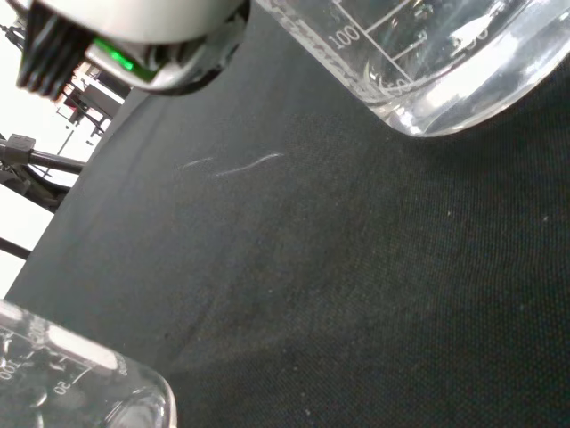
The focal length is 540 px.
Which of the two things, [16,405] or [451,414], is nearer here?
[451,414]

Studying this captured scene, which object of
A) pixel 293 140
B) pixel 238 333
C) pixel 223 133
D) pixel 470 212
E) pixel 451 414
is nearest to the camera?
pixel 451 414

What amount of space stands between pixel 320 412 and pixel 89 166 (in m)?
0.611

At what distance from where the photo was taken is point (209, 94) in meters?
0.382

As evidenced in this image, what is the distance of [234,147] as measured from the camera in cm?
27.3

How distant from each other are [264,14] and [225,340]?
283mm

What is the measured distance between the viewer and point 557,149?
0.110 m

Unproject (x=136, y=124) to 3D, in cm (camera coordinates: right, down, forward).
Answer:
(-15.5, -9.3, 56.1)

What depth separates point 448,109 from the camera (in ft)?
0.434

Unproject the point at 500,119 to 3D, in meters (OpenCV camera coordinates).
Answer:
(0.050, -0.022, 0.128)

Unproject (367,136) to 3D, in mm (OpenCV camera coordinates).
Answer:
(25, -25, 173)

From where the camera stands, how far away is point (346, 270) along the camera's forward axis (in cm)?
14.1

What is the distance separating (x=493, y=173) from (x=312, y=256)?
0.190 feet

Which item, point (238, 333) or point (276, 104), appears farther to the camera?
point (276, 104)

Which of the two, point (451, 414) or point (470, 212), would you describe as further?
point (470, 212)

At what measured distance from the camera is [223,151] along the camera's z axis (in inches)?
11.16

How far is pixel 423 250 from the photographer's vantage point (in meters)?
0.123

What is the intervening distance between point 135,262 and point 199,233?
0.068m

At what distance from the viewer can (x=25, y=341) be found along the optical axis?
0.140 metres

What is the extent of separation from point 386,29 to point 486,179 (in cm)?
4.0

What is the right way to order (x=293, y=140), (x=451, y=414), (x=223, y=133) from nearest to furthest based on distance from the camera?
(x=451, y=414) → (x=293, y=140) → (x=223, y=133)

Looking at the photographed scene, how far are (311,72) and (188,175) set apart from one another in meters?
0.101

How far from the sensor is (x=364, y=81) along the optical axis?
0.138 m
